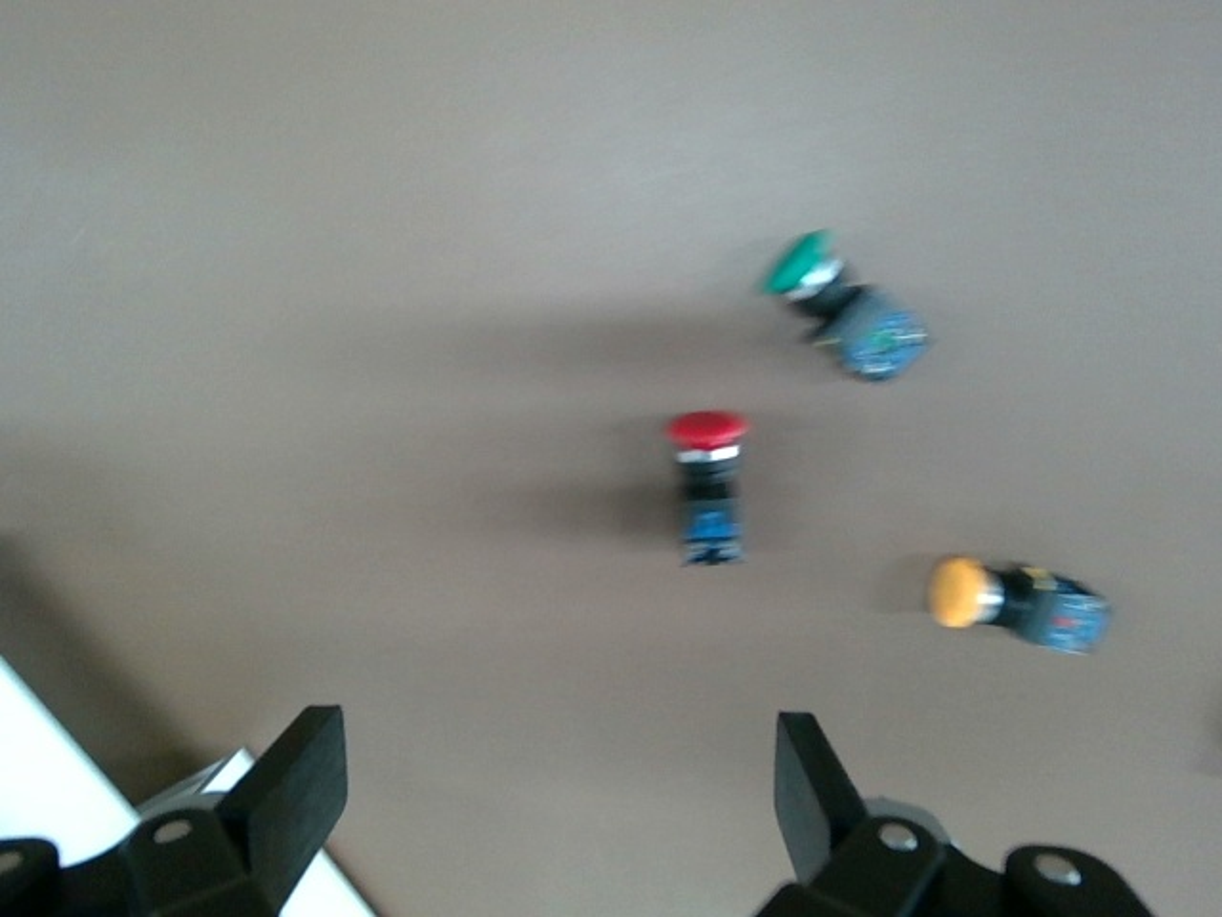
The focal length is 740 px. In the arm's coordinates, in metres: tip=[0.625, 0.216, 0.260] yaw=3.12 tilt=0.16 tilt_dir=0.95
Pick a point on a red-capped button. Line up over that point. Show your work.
Red-capped button: pixel (707, 488)
Spot straight below the gripper: (632, 455)
Error right in the picture: about 0.040 m
Error up in the picture: about -0.010 m
Picture right, in the arm's axes = (cos(yaw), sin(yaw)) = (cos(3.12), sin(3.12)) = (-1.000, 0.022)
Picture up, in the arm's axes = (-sin(yaw), cos(yaw)) = (-0.022, -1.000)
Move = error right * picture right + error up * picture up = 0.040 * (-1.000, 0.022) + (-0.010) * (-0.022, -1.000) = (-0.040, 0.011) m
Target = tip + move = (0.625, 0.216) + (-0.040, 0.011) = (0.585, 0.227) m
Distance to move = sqrt((-0.040)^2 + 0.011^2) = 0.041 m
Already lined up (within 0.02 m)? 0.041 >= 0.02, so no
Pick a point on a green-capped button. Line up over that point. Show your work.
Green-capped button: pixel (841, 306)
Spot straight below the gripper: (632, 455)
Error right in the picture: about 0.104 m
Error up in the picture: about 0.083 m
Picture right, in the arm's axes = (cos(yaw), sin(yaw)) = (cos(3.12), sin(3.12)) = (-1.000, 0.022)
Picture up, in the arm's axes = (-sin(yaw), cos(yaw)) = (-0.022, -1.000)
Move = error right * picture right + error up * picture up = 0.104 * (-1.000, 0.022) + 0.083 * (-0.022, -1.000) = (-0.106, -0.081) m
Target = tip + move = (0.625, 0.216) + (-0.106, -0.081) = (0.519, 0.135) m
Distance to move = sqrt((-0.106)^2 + (-0.081)^2) = 0.133 m
Already lined up (within 0.02 m)? 0.133 >= 0.02, so no
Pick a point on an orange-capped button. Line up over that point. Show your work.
Orange-capped button: pixel (1011, 597)
Spot straight below the gripper: (632, 455)
Error right in the picture: about 0.206 m
Error up in the picture: about -0.071 m
Picture right, in the arm's axes = (cos(yaw), sin(yaw)) = (cos(3.12), sin(3.12)) = (-1.000, 0.022)
Picture up, in the arm's axes = (-sin(yaw), cos(yaw)) = (-0.022, -1.000)
Move = error right * picture right + error up * picture up = 0.206 * (-1.000, 0.022) + (-0.071) * (-0.022, -1.000) = (-0.204, 0.076) m
Target = tip + move = (0.625, 0.216) + (-0.204, 0.076) = (0.421, 0.292) m
Distance to move = sqrt((-0.204)^2 + 0.076^2) = 0.218 m
Already lined up (within 0.02 m)? 0.218 >= 0.02, so no
